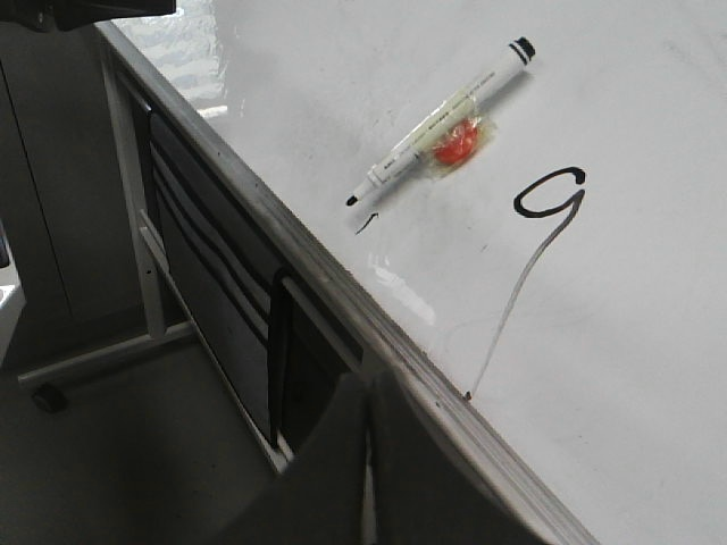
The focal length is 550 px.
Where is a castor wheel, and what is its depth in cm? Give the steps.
Location: (49, 397)
Endpoints: (38, 388), (61, 410)
Size in pixels = sqrt((61 - 38)**2 + (410 - 388)**2) = 32 px
True size ~ 6.7 cm
Depth = focal length * true size / size in pixels = 550 * 6.7 / 32 = 115.2 cm
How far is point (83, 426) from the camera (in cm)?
118.3
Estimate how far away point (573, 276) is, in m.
0.272
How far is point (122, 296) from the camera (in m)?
1.232
